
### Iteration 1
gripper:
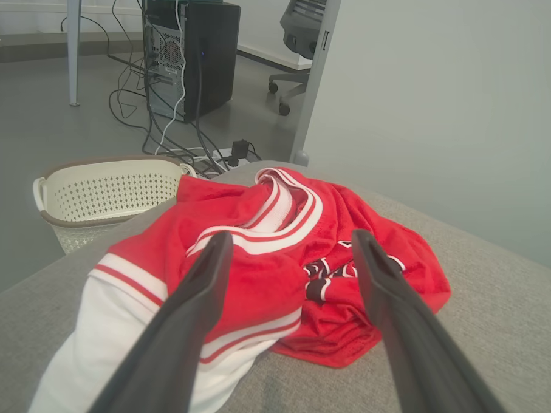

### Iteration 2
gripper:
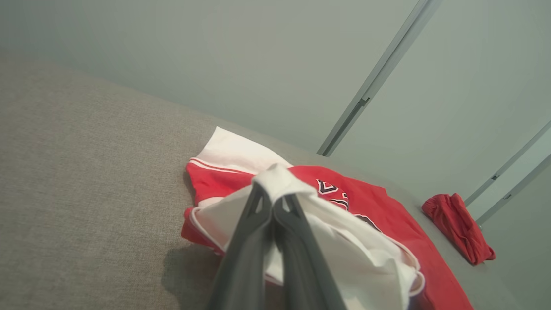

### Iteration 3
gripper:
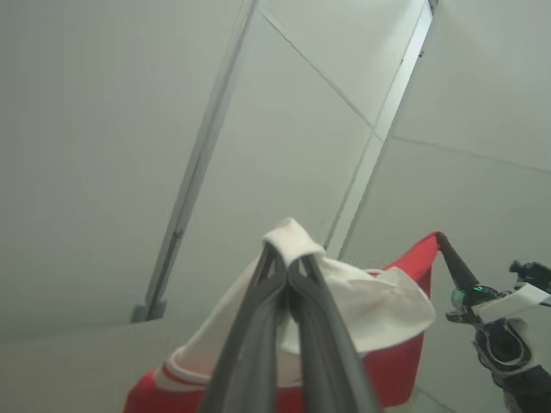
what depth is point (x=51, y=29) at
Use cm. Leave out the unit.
56.4
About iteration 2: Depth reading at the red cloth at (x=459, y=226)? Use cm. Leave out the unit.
47.1
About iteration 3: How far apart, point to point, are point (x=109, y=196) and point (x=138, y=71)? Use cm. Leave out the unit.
31.6
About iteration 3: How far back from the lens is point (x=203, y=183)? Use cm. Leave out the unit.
93.1
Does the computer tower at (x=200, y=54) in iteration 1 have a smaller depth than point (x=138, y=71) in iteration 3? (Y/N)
N
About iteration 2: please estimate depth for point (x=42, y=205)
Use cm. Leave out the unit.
15.9
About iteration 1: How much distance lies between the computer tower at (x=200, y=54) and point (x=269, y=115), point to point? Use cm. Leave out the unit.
70.7
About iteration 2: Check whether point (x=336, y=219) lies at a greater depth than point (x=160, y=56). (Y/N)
N
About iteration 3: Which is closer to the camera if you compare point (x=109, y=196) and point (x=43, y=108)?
point (x=43, y=108)
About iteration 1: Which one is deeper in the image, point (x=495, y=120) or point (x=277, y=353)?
point (x=495, y=120)
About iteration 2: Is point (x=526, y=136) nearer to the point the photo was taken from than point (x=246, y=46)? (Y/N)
N
